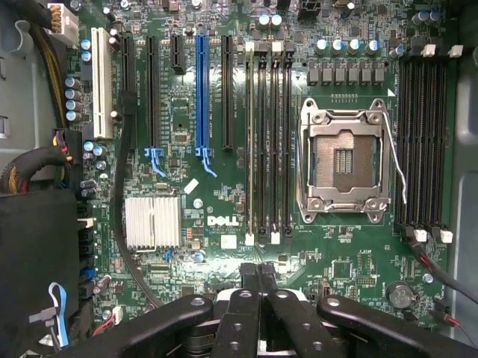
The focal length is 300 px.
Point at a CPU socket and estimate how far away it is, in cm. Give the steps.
Position in the image: (344, 145)
Opposite edges: (343, 110), (343, 212)
Apparent span = 212 − 110 = 102 px
True span ≈ 8.3 cm
Depth = focal length × true span ÷ apparent span = 300 × 8.3 ÷ 102 = 24.4 cm
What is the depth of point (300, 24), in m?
0.240
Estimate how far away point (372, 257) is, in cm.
25.1
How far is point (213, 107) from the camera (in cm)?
24.6
